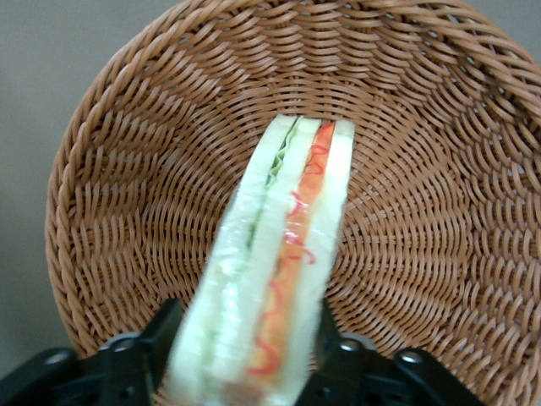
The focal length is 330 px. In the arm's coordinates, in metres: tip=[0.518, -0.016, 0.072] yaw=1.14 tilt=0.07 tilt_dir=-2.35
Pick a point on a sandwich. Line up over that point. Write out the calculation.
Sandwich: pixel (287, 245)
Where the gripper would land: (248, 312)
Gap right in the picture ≈ 0.020 m
Gap up in the picture ≈ 0.038 m
Picture right, in the arm's axes = (cos(yaw), sin(yaw)) = (cos(1.14), sin(1.14)) = (0.418, 0.909)
Picture up, in the arm's axes = (-sin(yaw), cos(yaw)) = (-0.909, 0.418)
Move = gap right * picture right + gap up * picture up = 0.020 * (0.418, 0.909) + 0.038 * (-0.909, 0.418) = (-0.026, 0.034) m
Target = tip + move = (0.518, -0.016) + (-0.026, 0.034) = (0.492, 0.018) m
Distance to move = sqrt((-0.026)^2 + 0.034^2) = 0.043 m
Lined up before moving (within 0.02 m)? 0.043 >= 0.02, so no
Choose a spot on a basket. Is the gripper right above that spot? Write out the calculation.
Basket: pixel (128, 169)
Where the gripper would land: (248, 312)
Gap right in the picture ≈ -0.079 m
Gap up in the picture ≈ 0.071 m
Picture right, in the arm's axes = (cos(yaw), sin(yaw)) = (cos(1.14), sin(1.14)) = (0.418, 0.909)
Picture up, in the arm's axes = (-sin(yaw), cos(yaw)) = (-0.909, 0.418)
Move = gap right * picture right + gap up * picture up = -0.079 * (0.418, 0.909) + 0.071 * (-0.909, 0.418) = (-0.098, -0.042) m
Target = tip + move = (0.518, -0.016) + (-0.098, -0.042) = (0.420, -0.058) m
Distance to move = sqrt((-0.098)^2 + (-0.042)^2) = 0.107 m
Lined up (within 0.02 m)? 0.107 >= 0.02, so no
